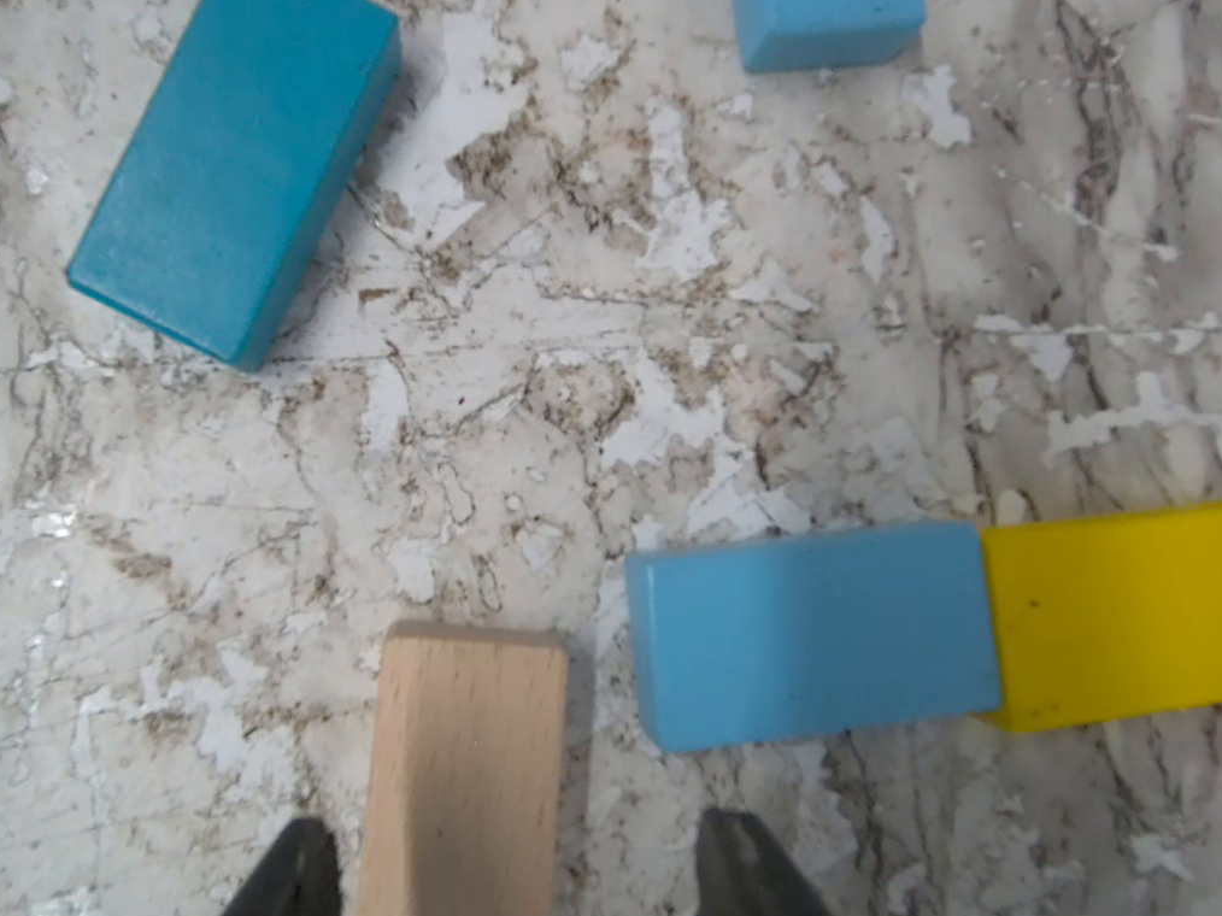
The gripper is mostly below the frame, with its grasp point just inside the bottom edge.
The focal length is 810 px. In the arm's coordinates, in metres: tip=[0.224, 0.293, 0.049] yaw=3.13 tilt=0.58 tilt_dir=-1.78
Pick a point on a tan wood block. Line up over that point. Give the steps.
Tan wood block: pixel (458, 862)
Where the gripper would land: (479, 783)
Gap right in the picture ≈ -0.004 m
Gap up in the picture ≈ -0.011 m
Picture right, in the arm's axes = (cos(yaw), sin(yaw)) = (cos(3.13), sin(3.13)) = (-1.000, 0.012)
Picture up, in the arm's axes = (-sin(yaw), cos(yaw)) = (-0.012, -1.000)
Move = gap right × picture right + gap up × picture up = -0.004 × (-1.000, 0.012) + (-0.011) × (-0.012, -1.000) = (0.004, 0.011) m
Target = tip + move = (0.224, 0.293) + (0.004, 0.011) = (0.228, 0.304) m
Distance to move = √(0.004² + 0.011²) = 0.012 m
Lined up to begin with (within 0.02 m)? 0.012 < 0.02, so yes
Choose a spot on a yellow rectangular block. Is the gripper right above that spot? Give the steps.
Yellow rectangular block: pixel (1149, 611)
Where the gripper would land: (479, 783)
Gap right in the picture ≈ 0.112 m
Gap up in the picture ≈ 0.023 m
Picture right, in the arm's axes = (cos(yaw), sin(yaw)) = (cos(3.13), sin(3.13)) = (-1.000, 0.012)
Picture up, in the arm's axes = (-sin(yaw), cos(yaw)) = (-0.012, -1.000)
Move = gap right × picture right + gap up × picture up = 0.112 × (-1.000, 0.012) + 0.023 × (-0.012, -1.000) = (-0.112, -0.022) m
Target = tip + move = (0.224, 0.293) + (-0.112, -0.022) = (0.112, 0.271) m
Distance to move = √((-0.112)² + (-0.022)²) = 0.114 m
Lined up (within 0.02 m)? 0.114 ≥ 0.02, so no
